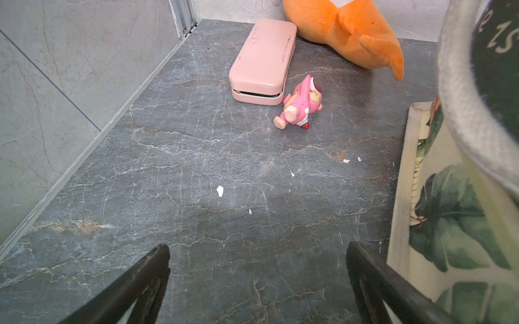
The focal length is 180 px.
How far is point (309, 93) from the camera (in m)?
0.191
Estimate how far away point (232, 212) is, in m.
0.158
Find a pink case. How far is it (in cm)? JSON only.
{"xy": [258, 71], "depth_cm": 21.6}
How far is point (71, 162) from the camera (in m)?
0.234
